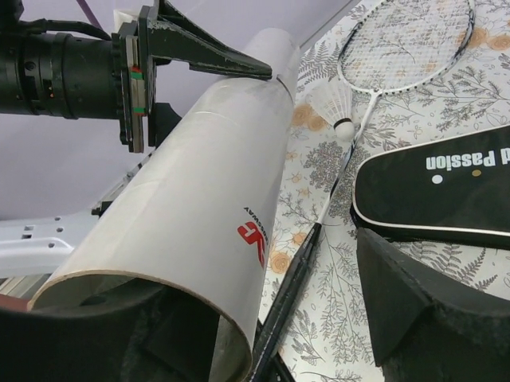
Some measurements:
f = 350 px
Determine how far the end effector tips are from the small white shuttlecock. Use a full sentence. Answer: From the end effector fingertips to the small white shuttlecock it is 426 mm.
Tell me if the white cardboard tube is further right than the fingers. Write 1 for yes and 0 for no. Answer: 0
